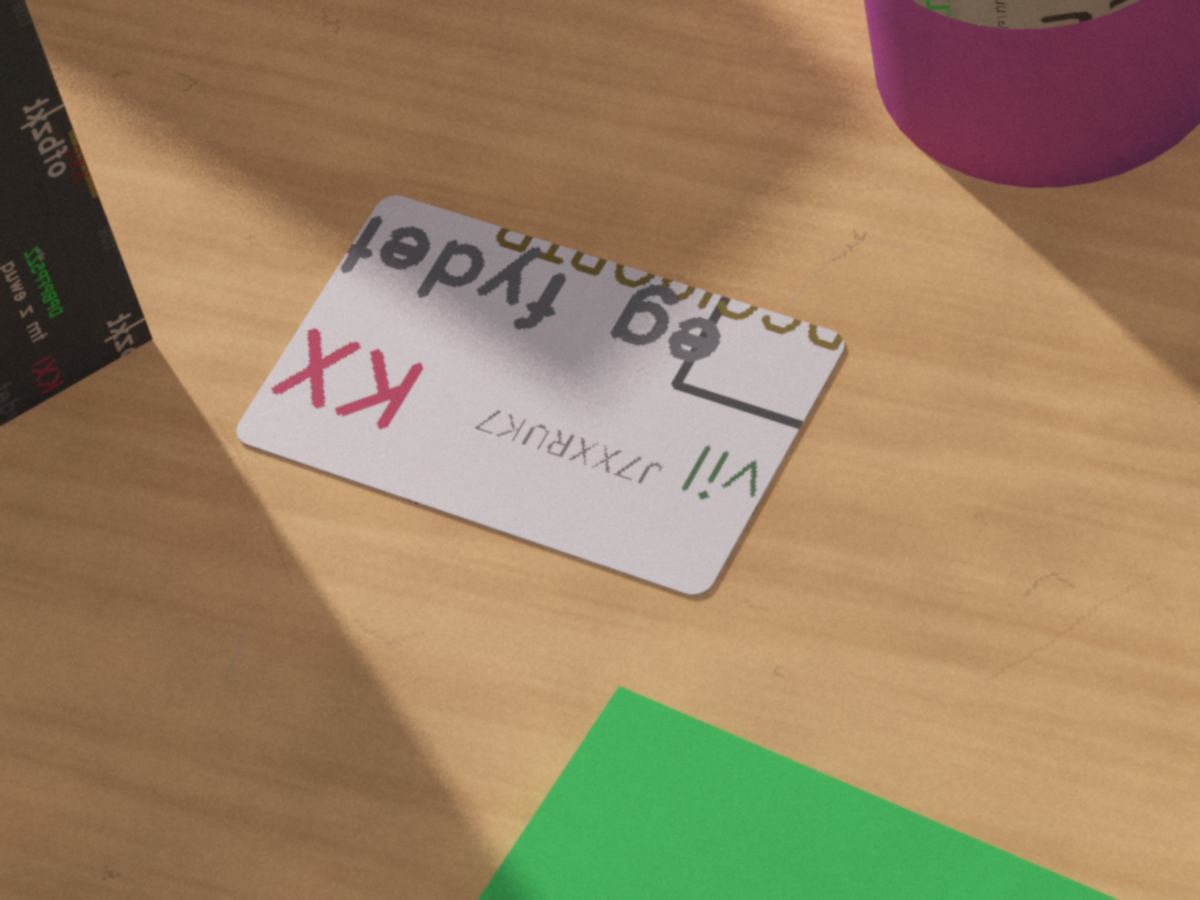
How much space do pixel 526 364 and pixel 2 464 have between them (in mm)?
87

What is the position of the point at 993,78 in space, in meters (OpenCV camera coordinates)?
(0.062, -0.059, 0.721)

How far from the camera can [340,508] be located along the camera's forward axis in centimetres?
72.5

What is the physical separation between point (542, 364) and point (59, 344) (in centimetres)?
7.8

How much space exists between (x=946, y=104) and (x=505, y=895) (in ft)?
0.498

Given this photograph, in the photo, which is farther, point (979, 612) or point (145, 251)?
point (145, 251)

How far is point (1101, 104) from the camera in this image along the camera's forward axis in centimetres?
72.6

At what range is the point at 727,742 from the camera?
68.4 centimetres

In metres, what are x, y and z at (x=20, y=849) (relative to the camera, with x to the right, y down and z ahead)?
(-0.089, 0.061, 0.697)

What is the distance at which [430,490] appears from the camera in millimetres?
724

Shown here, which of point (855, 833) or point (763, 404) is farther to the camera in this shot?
point (763, 404)

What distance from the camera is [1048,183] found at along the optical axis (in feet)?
2.430

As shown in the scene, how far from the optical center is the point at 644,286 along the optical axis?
0.741 m

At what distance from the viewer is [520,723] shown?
697 millimetres

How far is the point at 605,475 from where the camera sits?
72.0 centimetres

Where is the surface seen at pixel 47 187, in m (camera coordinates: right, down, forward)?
(-0.086, -0.041, 0.711)

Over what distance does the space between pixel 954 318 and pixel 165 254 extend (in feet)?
0.439

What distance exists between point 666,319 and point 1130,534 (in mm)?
87

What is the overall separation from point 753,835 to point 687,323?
9.9cm

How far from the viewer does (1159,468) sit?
70.7cm
